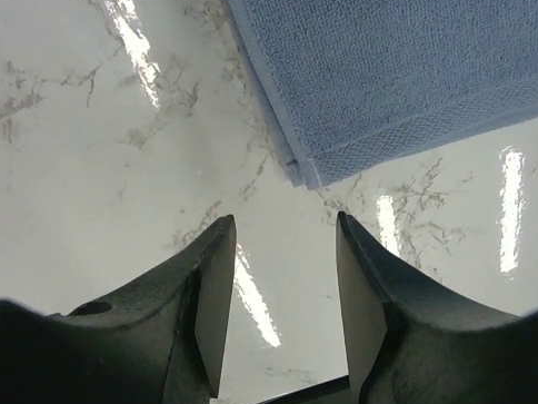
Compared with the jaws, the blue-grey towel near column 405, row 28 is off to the right.
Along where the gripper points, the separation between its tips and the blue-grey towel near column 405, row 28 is 7 centimetres.
